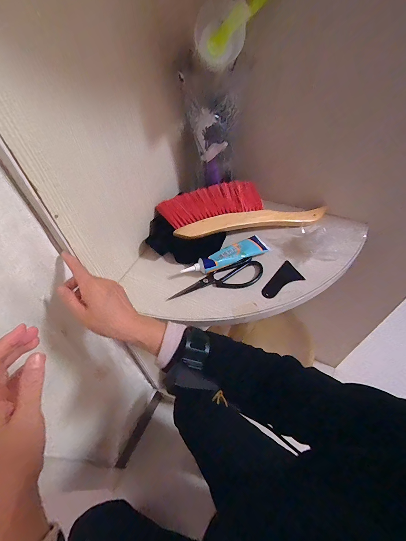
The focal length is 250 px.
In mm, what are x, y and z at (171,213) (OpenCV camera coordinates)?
(-65, -117, 525)

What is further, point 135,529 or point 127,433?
point 127,433

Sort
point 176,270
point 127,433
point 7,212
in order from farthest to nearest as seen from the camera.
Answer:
point 127,433
point 176,270
point 7,212

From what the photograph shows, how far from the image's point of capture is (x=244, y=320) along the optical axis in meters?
0.453

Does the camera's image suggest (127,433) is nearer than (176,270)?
No

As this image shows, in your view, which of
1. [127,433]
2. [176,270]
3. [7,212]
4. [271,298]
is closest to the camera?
[7,212]

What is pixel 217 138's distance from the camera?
1.607ft

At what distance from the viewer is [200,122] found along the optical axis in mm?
475

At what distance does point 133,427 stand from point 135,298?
1.937ft

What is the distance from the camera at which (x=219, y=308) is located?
0.456 metres

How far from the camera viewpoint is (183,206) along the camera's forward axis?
1.749 feet

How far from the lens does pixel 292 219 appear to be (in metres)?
0.560

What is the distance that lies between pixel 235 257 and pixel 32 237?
33.0 cm

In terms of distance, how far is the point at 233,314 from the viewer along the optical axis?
0.448 metres

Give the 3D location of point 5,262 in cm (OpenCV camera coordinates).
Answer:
(-24.7, -1.0, 31.8)

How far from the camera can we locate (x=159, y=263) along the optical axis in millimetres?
535

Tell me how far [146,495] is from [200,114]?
3.620 ft

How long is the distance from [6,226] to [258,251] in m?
0.402

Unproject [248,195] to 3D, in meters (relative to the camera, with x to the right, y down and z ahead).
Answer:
(0.097, -0.160, 0.544)

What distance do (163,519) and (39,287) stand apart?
899mm

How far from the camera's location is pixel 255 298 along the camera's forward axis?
1.527ft

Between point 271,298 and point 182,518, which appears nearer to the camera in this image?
point 271,298

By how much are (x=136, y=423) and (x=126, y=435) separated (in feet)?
0.136
